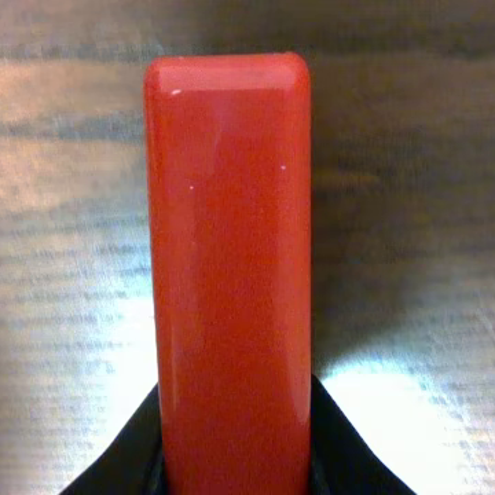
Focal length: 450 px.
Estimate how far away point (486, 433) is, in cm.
9.8
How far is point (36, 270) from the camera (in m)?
0.101
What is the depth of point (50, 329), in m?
0.106
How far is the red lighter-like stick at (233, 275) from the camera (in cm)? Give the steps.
Actual size ≈ 2.2 cm
Edge pixels: (154, 279), (309, 273)
Apparent size = √((309 - 154)² + (279 - 273)²) = 155 px
Depth = focal length × actual size / apparent size = 450 × 2.2 / 155 = 6.4 cm
